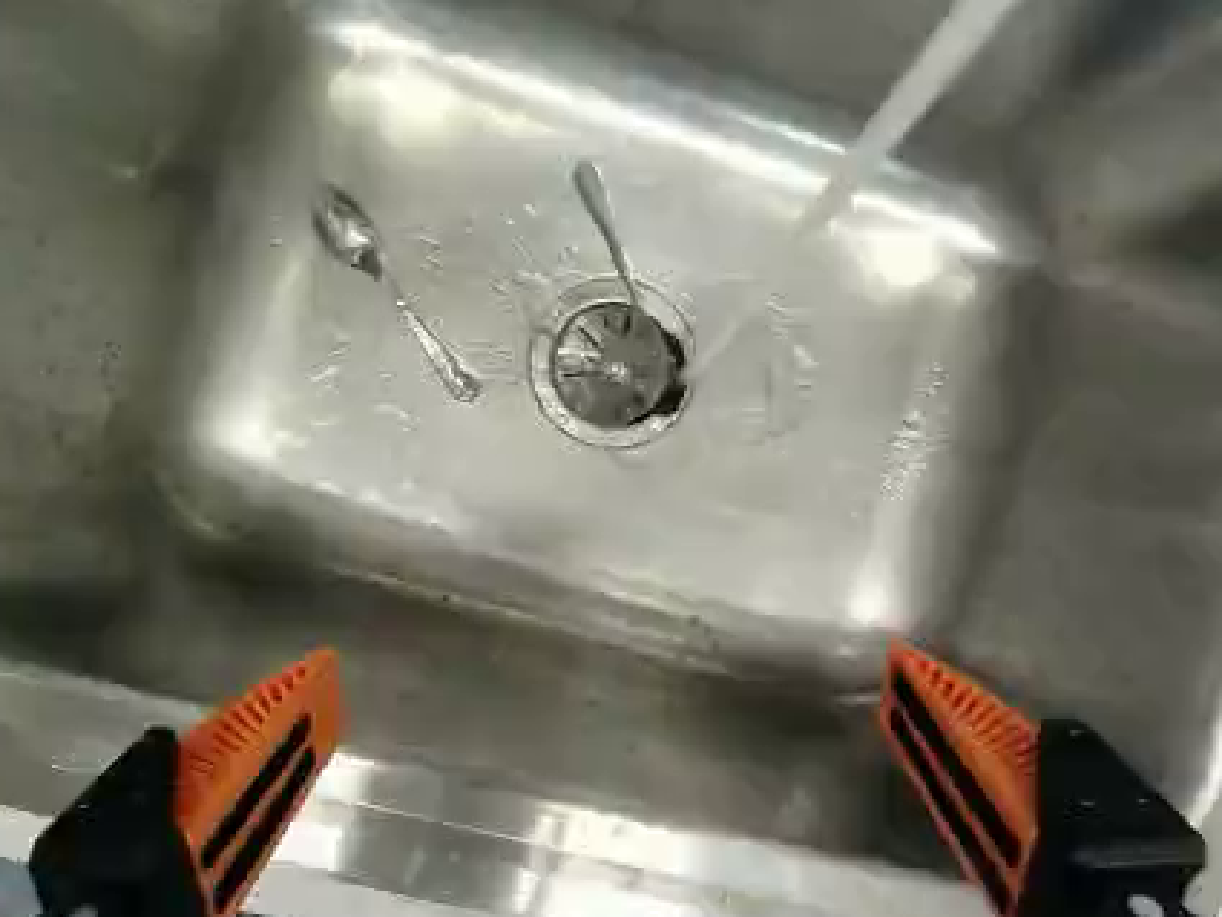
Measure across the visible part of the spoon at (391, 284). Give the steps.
Real span ≈ 14.7 cm
Opposite edges: (318, 199), (481, 389)
Apparent span = √((481 − 318)² + (389 − 199)²) = 250 px
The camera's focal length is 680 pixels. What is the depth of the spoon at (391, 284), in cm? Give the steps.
Distance from the camera = focal length × real span / apparent span = 680 × 14.7 / 250 = 40.0 cm
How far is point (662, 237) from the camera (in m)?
0.428
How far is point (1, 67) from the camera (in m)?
0.230
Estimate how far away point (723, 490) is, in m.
0.443
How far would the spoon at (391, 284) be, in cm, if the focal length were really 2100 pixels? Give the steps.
Distance from the camera = focal length × real span / apparent span = 2100 × 14.7 / 250 = 123.5 cm
